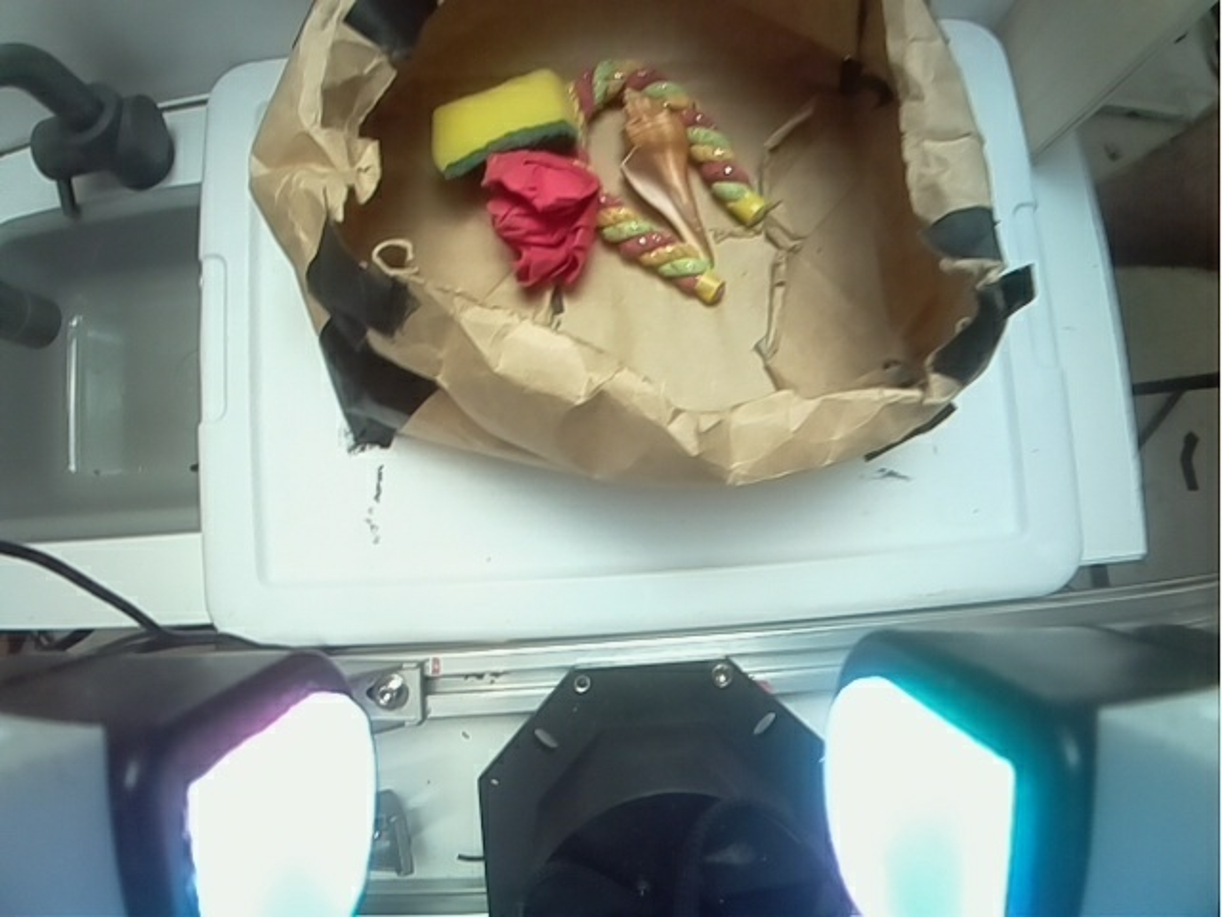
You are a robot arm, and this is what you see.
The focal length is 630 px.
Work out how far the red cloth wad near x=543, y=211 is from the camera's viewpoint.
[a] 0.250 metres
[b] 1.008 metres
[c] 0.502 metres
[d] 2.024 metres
a
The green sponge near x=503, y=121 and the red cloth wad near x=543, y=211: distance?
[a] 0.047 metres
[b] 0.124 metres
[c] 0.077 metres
a
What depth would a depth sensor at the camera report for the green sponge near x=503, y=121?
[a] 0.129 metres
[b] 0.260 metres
b
